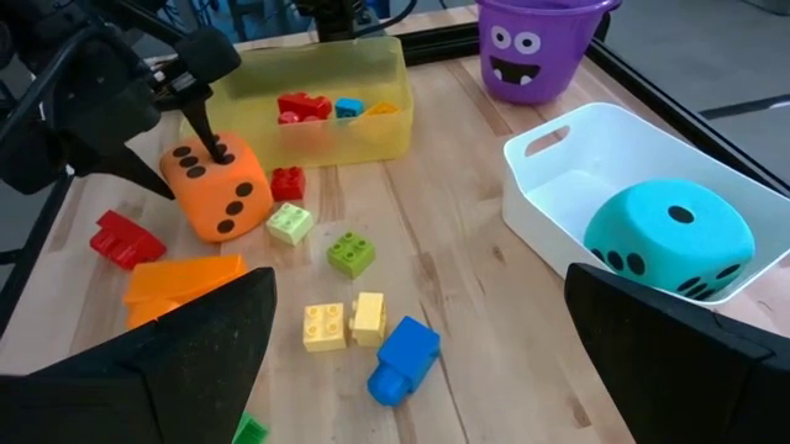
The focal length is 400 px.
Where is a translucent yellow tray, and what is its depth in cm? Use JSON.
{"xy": [354, 69], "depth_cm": 56.2}
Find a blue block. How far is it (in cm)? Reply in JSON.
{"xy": [410, 349], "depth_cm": 28.8}
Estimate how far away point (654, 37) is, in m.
2.424
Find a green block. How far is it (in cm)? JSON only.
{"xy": [352, 252], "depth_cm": 36.1}
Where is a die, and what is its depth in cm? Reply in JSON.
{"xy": [668, 233], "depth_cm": 27.4}
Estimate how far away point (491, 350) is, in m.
0.315
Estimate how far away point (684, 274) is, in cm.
26.6
